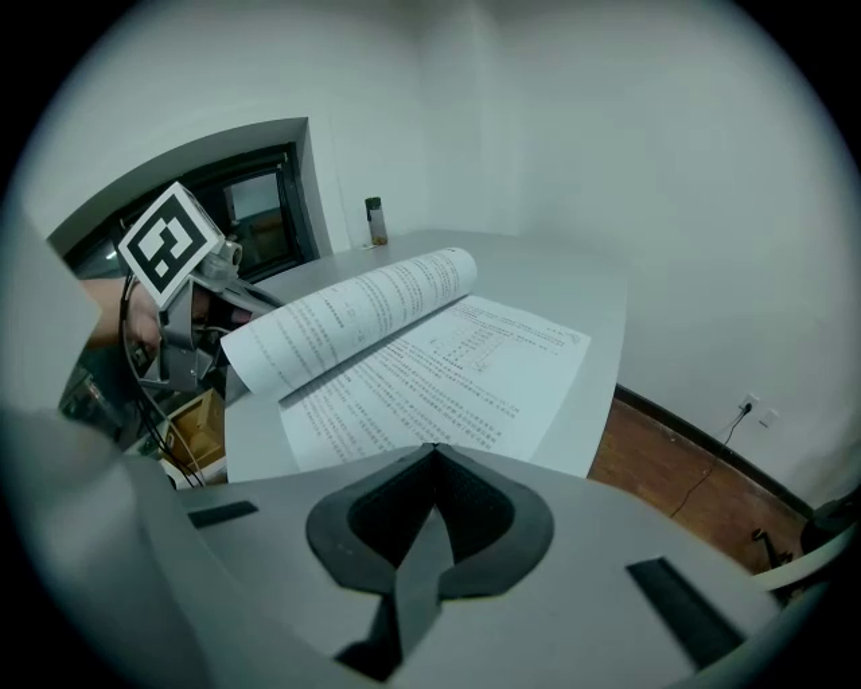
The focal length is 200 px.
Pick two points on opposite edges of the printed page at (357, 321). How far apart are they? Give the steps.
Real size ~ 6.6 cm
Edge pixels: (337, 285), (370, 345)
Size in the image = sqrt((370 - 337)**2 + (345 - 285)**2) = 68 px
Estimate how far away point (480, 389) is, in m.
0.159
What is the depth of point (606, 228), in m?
0.654
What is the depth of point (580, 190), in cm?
64.6
